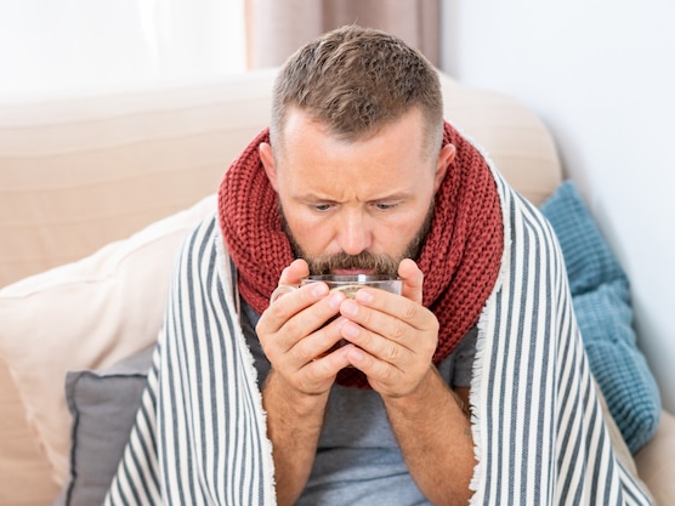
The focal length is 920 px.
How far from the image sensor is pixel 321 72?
1123 mm

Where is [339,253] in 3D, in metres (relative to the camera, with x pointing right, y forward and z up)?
(0.00, 1.15, 0.00)

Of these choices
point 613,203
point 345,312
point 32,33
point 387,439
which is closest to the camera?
point 345,312

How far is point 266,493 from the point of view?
1.18 m

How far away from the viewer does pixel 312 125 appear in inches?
43.9

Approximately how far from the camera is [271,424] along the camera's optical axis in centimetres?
121

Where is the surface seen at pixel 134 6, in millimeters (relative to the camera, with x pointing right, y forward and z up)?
(-493, 2231, 598)

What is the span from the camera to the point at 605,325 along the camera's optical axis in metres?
1.50

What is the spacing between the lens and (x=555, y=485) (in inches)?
48.8

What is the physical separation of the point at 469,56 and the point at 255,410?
1.29m

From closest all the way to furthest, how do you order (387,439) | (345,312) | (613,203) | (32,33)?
(345,312), (387,439), (613,203), (32,33)

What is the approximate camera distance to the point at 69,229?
162 cm

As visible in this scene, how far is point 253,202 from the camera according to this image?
1.25 metres

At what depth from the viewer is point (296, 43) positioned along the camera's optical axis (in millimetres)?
2174

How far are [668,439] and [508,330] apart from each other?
1.21 ft

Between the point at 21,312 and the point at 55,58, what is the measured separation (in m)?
0.98

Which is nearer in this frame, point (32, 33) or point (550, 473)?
point (550, 473)

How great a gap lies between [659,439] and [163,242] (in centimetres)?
84

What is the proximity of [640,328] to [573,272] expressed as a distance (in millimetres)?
147

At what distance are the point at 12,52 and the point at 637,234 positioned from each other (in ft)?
4.88

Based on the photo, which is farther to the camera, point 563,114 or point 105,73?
point 105,73

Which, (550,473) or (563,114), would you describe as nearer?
(550,473)

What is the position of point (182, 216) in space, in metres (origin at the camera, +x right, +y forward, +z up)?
(-0.26, 1.54, 0.06)
